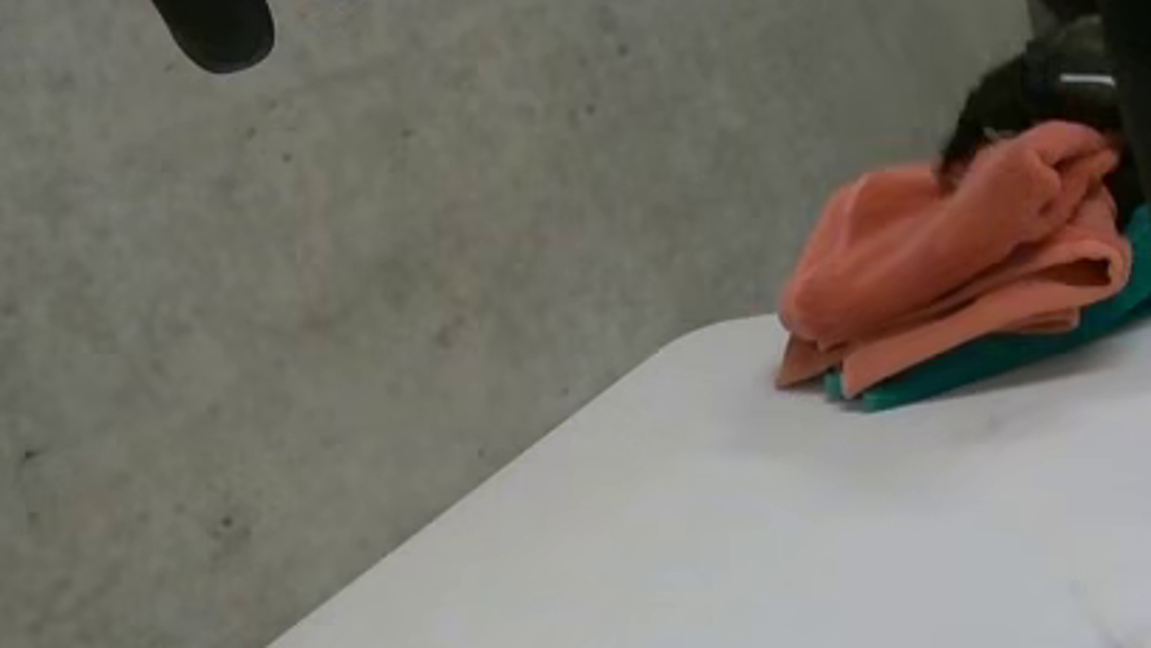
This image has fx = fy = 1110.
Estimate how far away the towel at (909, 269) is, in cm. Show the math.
Real span ≈ 19.8 cm
Edge pixels: (783, 308), (1113, 208)
Apparent span = √((1113 − 783)² + (308 − 208)²) = 345 px
Distance = focal length × real span / apparent span = 1110 × 19.8 / 345 = 63.7 cm
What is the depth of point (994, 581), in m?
0.43
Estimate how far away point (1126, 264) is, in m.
0.55
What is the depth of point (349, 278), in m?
0.74
